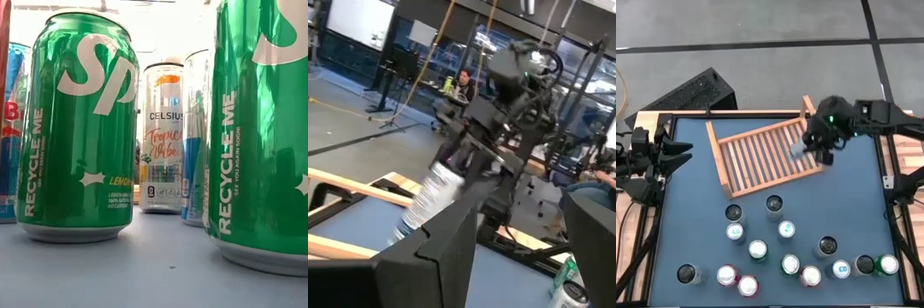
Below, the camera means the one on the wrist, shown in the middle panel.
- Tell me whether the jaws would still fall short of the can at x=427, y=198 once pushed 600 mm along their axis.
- no
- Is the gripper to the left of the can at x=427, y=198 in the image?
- no
